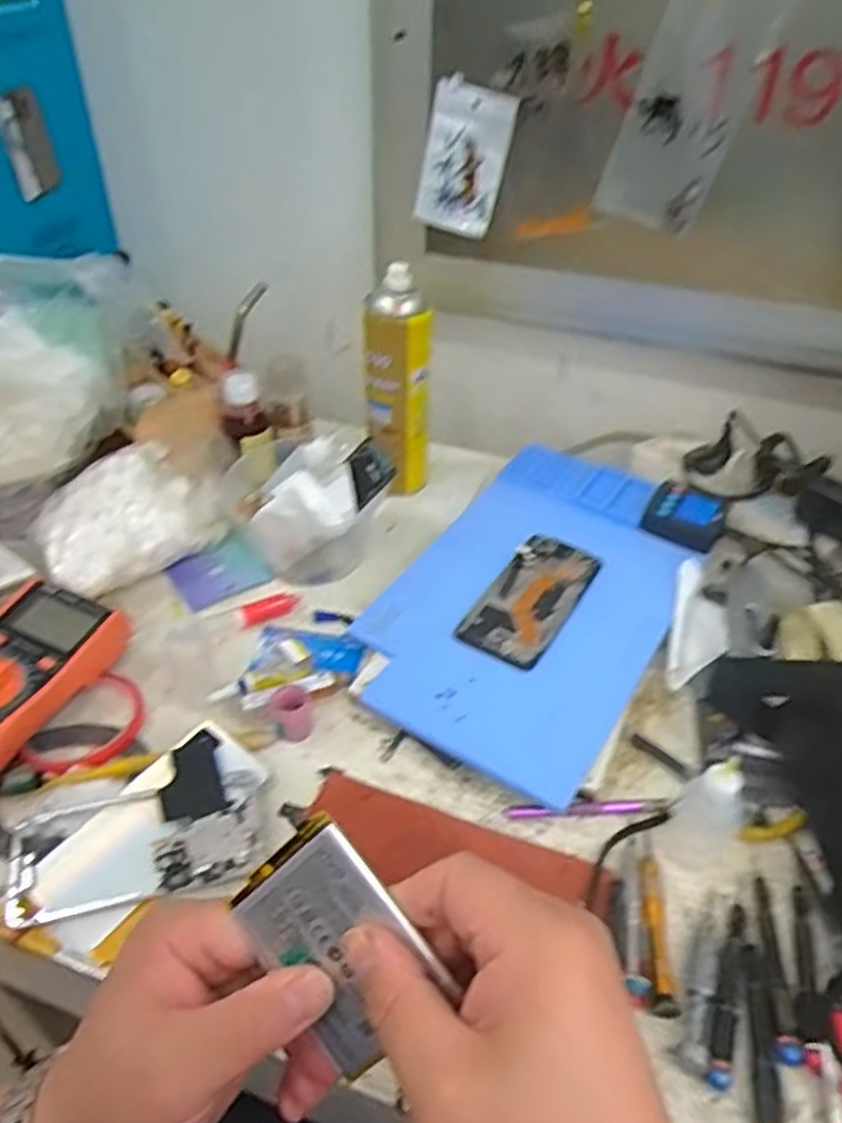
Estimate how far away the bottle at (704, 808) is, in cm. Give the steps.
Edges: (737, 763), (673, 862)
Physical size parallel to the image plane ≈ 7.6 cm
Apparent size = √((737 - 673)² + (862 - 763)²) = 118 px
Focal length ≈ 780 px
Depth = focal length · physical size / apparent size = 780 · 7.6 / 118 = 50.2 cm
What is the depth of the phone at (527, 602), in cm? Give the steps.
Edges: (571, 545), (488, 656)
Physical size parallel to the image plane ≈ 11.8 cm
Apparent size = √((571 - 488)² + (656 - 545)²) = 139 px
Depth = focal length · physical size / apparent size = 780 · 11.8 / 139 = 66.2 cm
